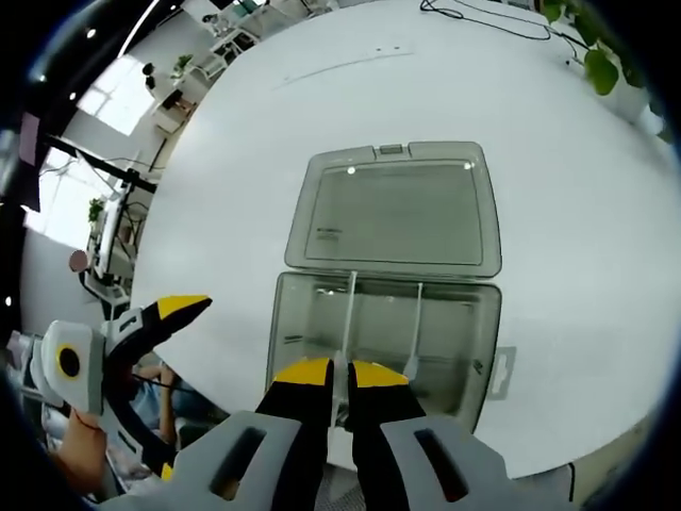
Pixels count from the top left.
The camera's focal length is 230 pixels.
Prompt: Compute the depth of the open plastic box located at <279, 330> in camera coordinates. Tell me briefly.
Response: Looks like 6.6in.

Prompt: I want to know how far the surface at <187, 99> is from the camera. Tell me briefly.
Response: Close to 105.1in.

Prompt: i need the depth for the hinged lid located at <394, 213>
Tell me briefly.
Response: It's about 6.7in away.

Prompt: How far away does the surface at <467, 302> sit from the point where this was shot? Tell me briefly.
Response: Close to 6.0in.

Prompt: How far does the surface at <171, 322> lie from the point of view of this shot? Tell me briefly.
Response: Its depth is about 5.3in.

Prompt: What distance separates the hinged lid located at <394, 213> from the open plastic box located at <279, 330>? Tell me briefly.
Response: I'd say 5.1in.

Prompt: depth check: the surface at <491, 353> beyond the surface at <451, 265>?
Response: no

